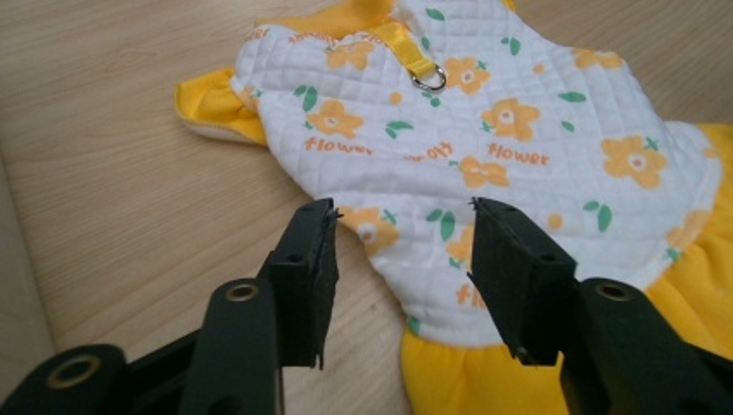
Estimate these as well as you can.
From the viewpoint of this shot, is point [244, 116] under 43 centimeters away? Return a boolean.
True
camera to point [497, 173] longer than camera to point [478, 268]? Return a boolean.
True
How far does point [517, 263] sit from point [522, 308]?
Close to 0.9 centimeters.
I need to know: is point [339, 180] nearer the camera than point [522, 308] is? Return a boolean.
False
what is distance of point [517, 263] to the camera
7.8 centimeters.
What depth does the camera see point [57, 75] at?
Maybe 22.8 centimeters.
Give the 3D distance separating point [244, 116] and point [478, 268].
Close to 15.1 centimeters.
